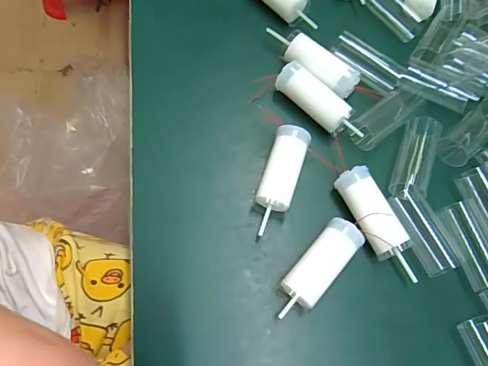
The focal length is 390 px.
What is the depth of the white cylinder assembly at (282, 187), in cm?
22.6
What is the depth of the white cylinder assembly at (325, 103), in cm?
24.5
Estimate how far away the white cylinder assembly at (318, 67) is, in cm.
25.7
